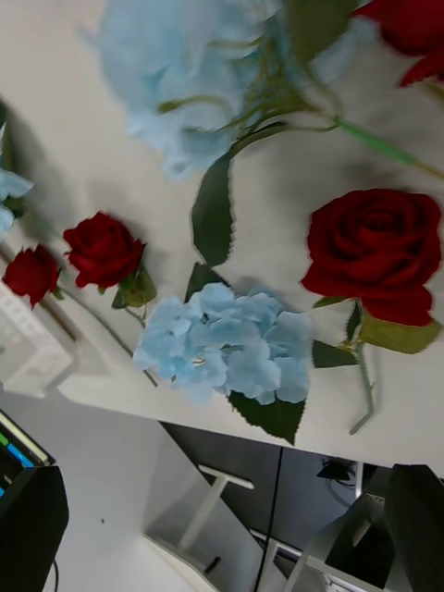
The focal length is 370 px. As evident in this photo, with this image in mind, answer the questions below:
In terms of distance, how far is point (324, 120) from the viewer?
9.00 inches

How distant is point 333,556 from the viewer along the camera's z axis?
54.2 centimetres

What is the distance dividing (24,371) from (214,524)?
3.080 metres

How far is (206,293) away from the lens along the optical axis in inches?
13.33

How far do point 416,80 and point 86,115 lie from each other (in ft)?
0.930

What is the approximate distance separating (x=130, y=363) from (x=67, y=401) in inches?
81.95

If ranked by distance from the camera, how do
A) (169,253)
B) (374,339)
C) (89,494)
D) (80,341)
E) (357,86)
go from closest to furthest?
(357,86)
(374,339)
(169,253)
(80,341)
(89,494)

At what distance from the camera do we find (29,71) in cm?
33.6

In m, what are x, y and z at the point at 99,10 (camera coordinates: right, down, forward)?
(-0.086, -0.208, 0.261)

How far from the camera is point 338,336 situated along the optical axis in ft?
1.114

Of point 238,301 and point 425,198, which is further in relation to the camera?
point 238,301

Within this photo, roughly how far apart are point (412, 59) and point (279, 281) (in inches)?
7.43

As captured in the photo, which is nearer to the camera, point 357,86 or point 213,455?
point 357,86

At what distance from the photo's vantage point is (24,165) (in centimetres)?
43.6

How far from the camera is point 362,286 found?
213mm

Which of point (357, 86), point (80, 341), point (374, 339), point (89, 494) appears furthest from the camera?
point (89, 494)

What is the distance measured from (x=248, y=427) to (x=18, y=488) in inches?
20.07

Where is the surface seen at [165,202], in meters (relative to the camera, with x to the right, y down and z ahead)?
(-0.050, -0.091, 0.349)

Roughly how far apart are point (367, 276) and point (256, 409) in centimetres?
17.8

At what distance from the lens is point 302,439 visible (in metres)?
0.496

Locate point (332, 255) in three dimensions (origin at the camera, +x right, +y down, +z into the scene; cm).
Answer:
(7.1, -2.6, 22.5)

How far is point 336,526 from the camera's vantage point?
1.849 ft

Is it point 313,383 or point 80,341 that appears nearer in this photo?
point 313,383
